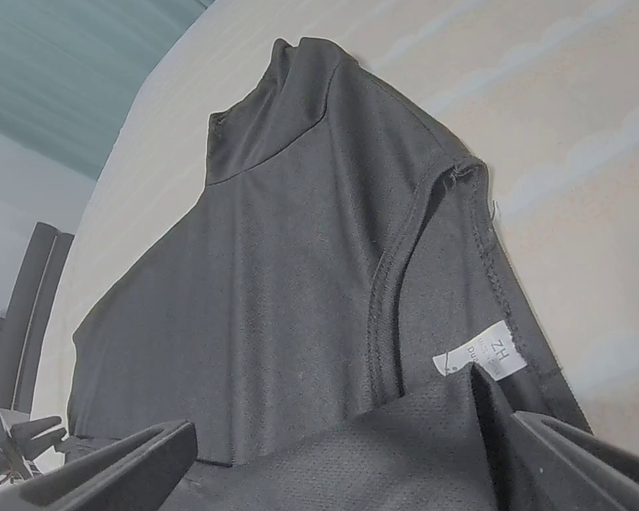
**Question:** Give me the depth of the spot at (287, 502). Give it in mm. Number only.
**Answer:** 136

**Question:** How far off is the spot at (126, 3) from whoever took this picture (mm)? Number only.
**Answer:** 1236

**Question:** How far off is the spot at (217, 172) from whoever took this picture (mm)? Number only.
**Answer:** 314

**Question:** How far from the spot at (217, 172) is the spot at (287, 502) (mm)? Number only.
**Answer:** 273

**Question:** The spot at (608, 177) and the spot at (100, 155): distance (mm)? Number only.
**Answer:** 2677

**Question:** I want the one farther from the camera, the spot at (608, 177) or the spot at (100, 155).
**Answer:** spot at (100, 155)

